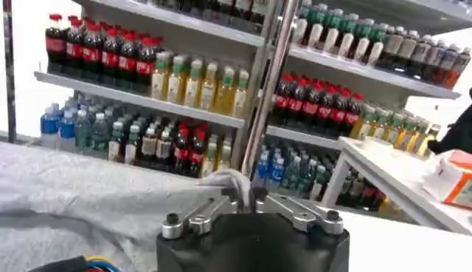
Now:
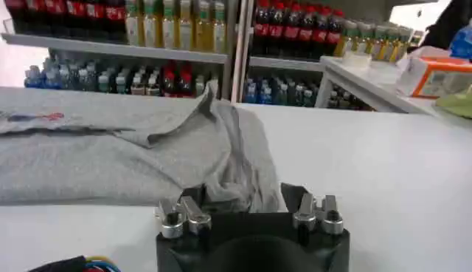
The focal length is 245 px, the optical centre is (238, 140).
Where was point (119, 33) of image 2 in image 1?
[143, 85]
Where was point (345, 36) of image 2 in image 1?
[363, 119]
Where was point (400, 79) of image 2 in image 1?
[427, 178]
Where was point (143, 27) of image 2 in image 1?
[168, 83]
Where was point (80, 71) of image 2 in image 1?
[98, 114]
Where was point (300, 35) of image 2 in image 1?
[319, 111]
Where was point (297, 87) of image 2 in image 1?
[311, 161]
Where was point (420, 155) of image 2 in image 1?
out of view
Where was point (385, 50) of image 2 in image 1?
[402, 137]
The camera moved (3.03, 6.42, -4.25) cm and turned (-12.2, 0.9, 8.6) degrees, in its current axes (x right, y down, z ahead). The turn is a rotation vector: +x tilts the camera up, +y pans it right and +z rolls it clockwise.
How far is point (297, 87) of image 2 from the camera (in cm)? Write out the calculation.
Match in image 1: (311, 161)
Lens distortion: small
Corrected for the turn = (311, 161) rotated by (12.2, -0.9, -8.6) degrees = (306, 98)
Shift in y = 98 - 87 = 11 px
Pixels from centre = 98 - 140 = -42 px
Depth = (focal length * move down - pixels from centre * move ahead) / shift = (245 * 6.42 - (-42) * (-4.25)) / 11 = (1572.9 - 178.5) / 11 = 1394.4 / 11 = 126.8 cm
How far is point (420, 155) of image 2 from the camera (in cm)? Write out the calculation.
Match in image 1: out of view, so can't triangulate
Depth by eye ~ 34.8 cm
